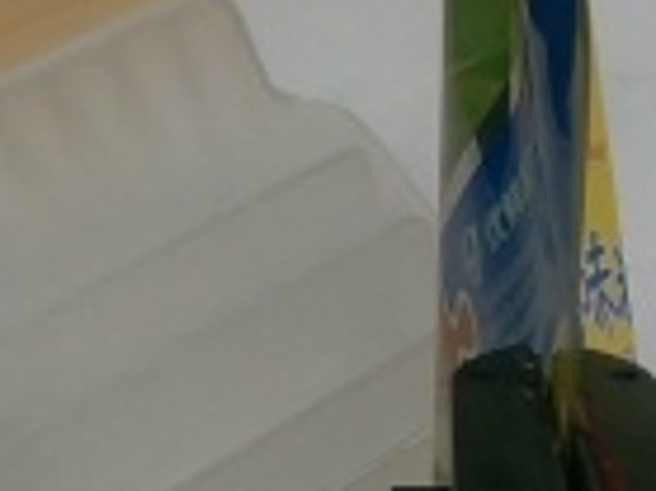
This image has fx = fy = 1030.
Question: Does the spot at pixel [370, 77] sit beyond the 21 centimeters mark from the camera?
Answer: yes

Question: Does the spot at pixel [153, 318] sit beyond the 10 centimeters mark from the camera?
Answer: yes

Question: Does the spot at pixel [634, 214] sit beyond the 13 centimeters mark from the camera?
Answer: yes

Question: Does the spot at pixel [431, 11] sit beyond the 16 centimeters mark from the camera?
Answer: yes

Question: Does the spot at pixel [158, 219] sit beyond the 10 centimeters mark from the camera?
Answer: yes

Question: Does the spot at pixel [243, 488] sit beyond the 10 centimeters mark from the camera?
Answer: yes

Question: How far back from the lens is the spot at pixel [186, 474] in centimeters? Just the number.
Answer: 27.1

